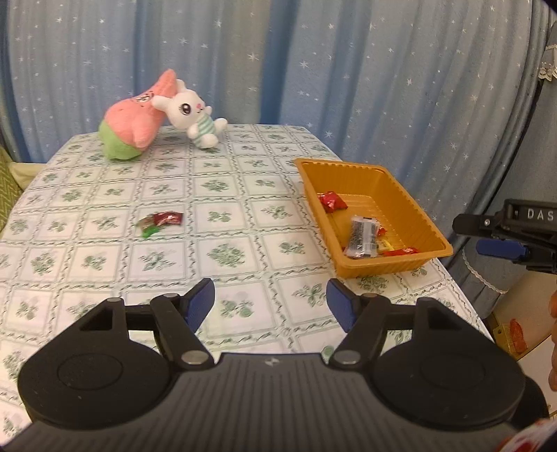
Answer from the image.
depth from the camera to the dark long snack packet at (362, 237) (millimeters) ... 362
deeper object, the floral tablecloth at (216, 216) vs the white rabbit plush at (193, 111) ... white rabbit plush
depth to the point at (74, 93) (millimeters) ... 714
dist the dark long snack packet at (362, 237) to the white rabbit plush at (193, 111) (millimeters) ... 455
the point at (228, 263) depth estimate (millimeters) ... 352
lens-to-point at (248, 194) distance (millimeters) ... 482
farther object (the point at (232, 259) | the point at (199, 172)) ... point at (199, 172)
